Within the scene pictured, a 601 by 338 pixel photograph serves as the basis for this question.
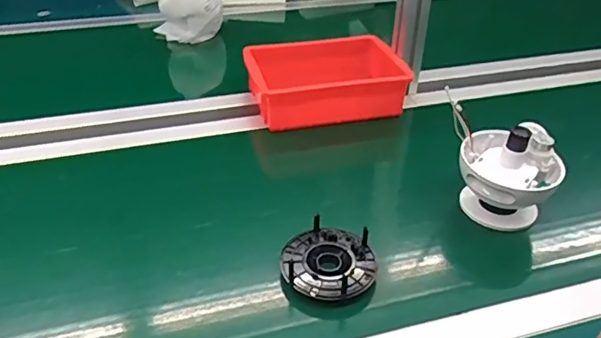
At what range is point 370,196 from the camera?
3.055 feet

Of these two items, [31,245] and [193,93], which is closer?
[31,245]

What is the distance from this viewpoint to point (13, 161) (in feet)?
2.365

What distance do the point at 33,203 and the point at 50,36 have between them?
58.7 cm

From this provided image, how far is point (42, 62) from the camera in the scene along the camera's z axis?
1.128m

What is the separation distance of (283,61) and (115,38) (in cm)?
43.7

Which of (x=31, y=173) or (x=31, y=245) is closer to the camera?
(x=31, y=245)

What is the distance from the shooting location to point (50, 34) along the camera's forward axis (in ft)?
3.603

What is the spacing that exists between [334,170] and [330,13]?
1.835 ft

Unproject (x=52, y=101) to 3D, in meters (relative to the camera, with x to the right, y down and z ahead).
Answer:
(-0.555, -0.151, 1.170)

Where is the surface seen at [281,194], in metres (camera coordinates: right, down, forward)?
(-0.030, 0.039, 0.812)

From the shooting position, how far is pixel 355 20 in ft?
4.194

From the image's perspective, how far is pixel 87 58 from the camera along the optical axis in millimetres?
1130

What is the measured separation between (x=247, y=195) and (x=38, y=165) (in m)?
0.286

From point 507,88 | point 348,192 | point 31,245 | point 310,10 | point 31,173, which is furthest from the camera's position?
point 310,10

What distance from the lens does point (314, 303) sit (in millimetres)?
544

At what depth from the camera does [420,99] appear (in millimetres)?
881

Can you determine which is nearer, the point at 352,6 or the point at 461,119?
the point at 461,119

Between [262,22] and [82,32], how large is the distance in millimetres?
417

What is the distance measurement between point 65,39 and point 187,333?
826 millimetres

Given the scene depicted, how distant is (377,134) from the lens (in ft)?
2.827

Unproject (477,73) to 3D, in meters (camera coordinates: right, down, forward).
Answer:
(0.353, -0.191, 1.047)

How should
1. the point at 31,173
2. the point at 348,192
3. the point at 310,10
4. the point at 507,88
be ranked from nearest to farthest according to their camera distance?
the point at 31,173 → the point at 348,192 → the point at 507,88 → the point at 310,10
